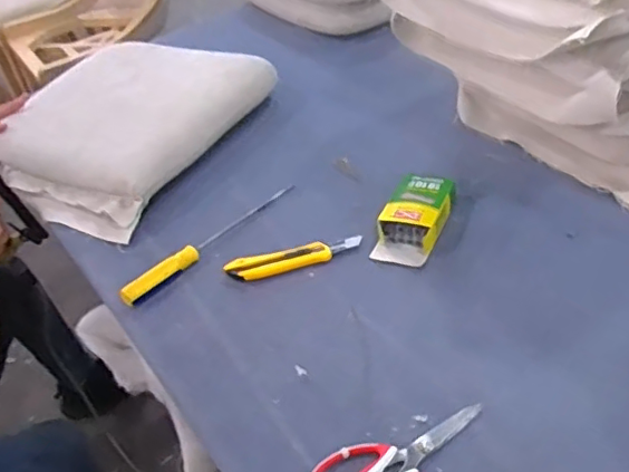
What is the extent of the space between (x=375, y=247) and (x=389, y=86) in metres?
0.429

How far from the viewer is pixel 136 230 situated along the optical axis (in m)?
0.982

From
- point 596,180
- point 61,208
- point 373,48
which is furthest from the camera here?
point 373,48

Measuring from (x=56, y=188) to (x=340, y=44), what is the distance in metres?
0.639

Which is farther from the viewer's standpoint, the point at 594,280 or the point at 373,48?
the point at 373,48

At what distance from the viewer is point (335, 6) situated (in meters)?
1.392

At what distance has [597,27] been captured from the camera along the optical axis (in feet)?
2.092

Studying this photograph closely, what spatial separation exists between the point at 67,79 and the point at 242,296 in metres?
0.711

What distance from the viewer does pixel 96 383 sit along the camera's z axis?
1817 mm

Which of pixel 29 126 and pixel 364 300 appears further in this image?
pixel 29 126

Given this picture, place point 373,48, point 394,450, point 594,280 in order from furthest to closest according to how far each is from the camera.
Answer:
point 373,48, point 594,280, point 394,450

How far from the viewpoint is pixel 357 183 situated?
102.3 cm

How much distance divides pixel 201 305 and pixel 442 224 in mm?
345

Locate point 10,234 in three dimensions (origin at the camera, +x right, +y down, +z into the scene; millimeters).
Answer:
(-571, 1, 1245)

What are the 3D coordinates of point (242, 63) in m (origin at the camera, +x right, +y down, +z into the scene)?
(-0.138, -0.332, 1.292)

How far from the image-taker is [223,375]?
778 millimetres

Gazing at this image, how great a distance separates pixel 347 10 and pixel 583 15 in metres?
0.776

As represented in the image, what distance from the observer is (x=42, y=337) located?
5.111 ft

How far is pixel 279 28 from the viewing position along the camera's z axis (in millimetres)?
1450

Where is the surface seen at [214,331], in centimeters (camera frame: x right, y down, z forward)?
(-12.8, 12.5, 83.3)

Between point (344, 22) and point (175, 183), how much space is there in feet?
1.929

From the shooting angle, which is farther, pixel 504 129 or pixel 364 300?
pixel 504 129

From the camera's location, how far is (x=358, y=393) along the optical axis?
706mm
